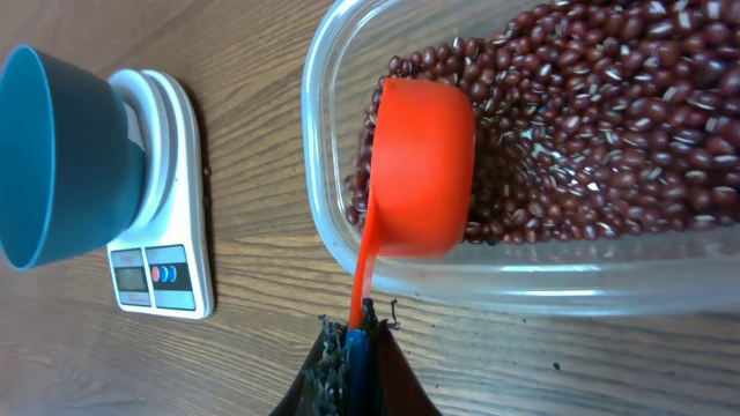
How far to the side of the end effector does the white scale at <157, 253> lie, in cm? Just about 18.2 cm left.
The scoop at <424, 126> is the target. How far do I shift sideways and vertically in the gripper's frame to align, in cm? Move the gripper 1.7 cm right and 4.6 cm up.
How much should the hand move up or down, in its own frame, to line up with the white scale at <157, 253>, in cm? The gripper should go 10.0 cm down.
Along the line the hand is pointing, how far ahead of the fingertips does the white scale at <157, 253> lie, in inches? About 8.0 in.
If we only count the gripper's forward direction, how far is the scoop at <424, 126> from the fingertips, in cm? Around 4.1 cm to go.
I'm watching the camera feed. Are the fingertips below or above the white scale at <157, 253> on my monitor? In the picture, the fingertips are below the white scale at <157, 253>.
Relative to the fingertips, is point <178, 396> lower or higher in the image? In the image, point <178, 396> appears lower than the fingertips.
